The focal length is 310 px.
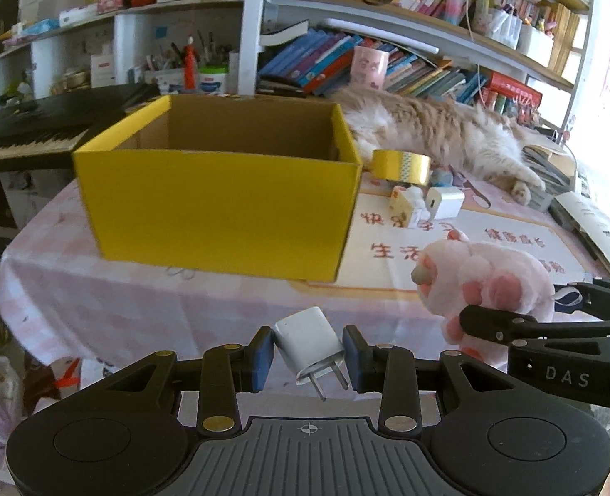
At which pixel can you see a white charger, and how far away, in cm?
[447, 202], 37.7 cm

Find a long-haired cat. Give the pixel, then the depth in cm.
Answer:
[443, 133], 54.1 cm

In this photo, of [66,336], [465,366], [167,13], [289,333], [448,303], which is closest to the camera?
[465,366]

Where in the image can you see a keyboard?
[31, 137]

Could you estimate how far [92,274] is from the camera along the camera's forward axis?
24.8 cm

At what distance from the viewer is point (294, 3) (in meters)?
0.627

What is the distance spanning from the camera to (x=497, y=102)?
725mm

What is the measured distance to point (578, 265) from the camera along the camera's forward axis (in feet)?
1.226

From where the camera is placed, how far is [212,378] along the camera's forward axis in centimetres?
7.7

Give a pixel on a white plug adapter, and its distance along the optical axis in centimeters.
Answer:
[309, 341], 13.2 centimeters

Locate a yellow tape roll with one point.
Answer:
[400,166]

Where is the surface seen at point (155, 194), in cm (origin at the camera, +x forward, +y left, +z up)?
(21.9, 11.6, 4.2)

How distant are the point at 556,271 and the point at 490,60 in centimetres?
78.4

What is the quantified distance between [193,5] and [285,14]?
28.5 cm

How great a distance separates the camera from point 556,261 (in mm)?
371

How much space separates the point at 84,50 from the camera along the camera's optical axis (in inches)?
30.17

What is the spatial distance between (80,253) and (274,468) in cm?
31.9

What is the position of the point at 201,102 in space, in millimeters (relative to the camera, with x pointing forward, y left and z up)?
(362, 136, 192)

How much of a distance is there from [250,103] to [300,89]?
427 millimetres

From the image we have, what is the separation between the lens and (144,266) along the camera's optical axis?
26.4 centimetres

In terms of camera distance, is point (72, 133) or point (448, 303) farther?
point (72, 133)

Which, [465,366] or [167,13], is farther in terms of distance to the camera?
[167,13]
